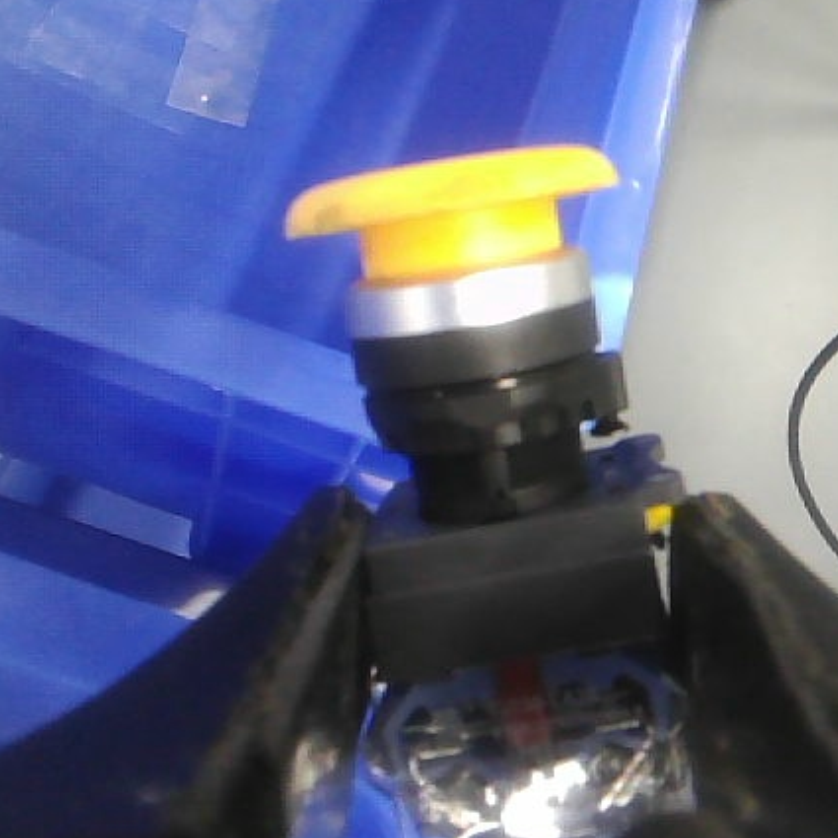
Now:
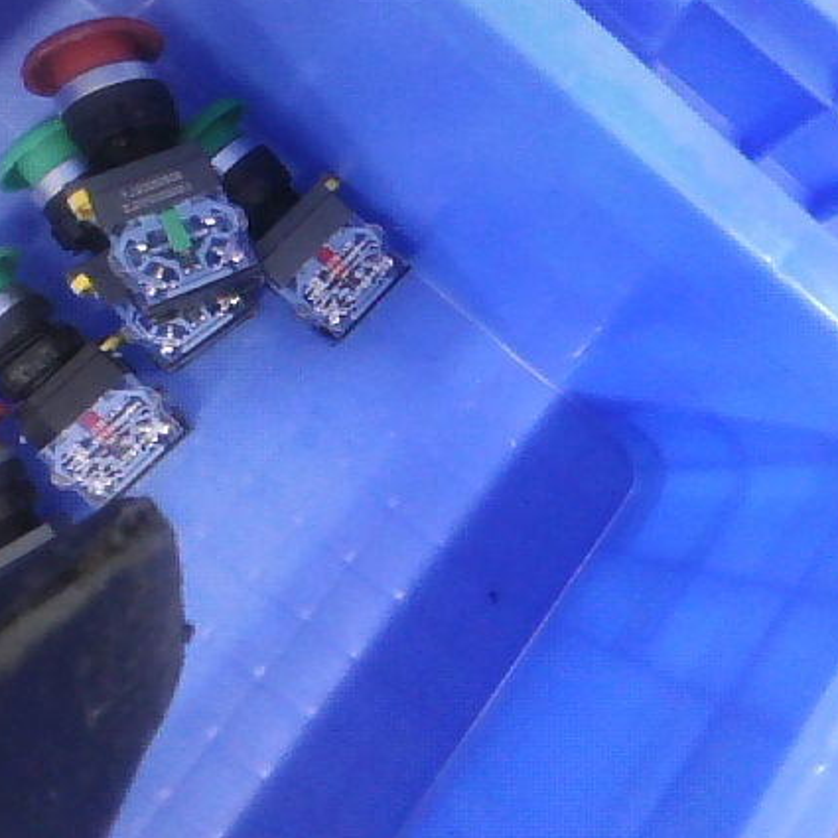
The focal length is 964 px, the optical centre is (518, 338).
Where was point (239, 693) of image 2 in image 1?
out of view
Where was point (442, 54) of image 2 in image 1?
out of view
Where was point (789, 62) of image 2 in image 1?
[144, 386]
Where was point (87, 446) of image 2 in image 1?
out of view
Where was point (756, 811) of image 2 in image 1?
out of view
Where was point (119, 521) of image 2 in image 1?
on the gripper
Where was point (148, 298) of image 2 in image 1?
out of view
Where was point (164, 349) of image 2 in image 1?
out of view
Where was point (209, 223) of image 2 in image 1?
out of view
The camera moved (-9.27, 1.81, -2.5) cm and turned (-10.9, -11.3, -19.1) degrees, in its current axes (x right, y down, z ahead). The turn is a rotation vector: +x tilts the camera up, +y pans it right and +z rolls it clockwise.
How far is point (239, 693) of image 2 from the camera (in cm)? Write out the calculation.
Same point in image 1: out of view, so can't triangulate
Estimated depth ≈ 30.2 cm
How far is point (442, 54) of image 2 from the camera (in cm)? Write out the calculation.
Same point in image 1: out of view, so can't triangulate
Estimated depth ≈ 20.3 cm
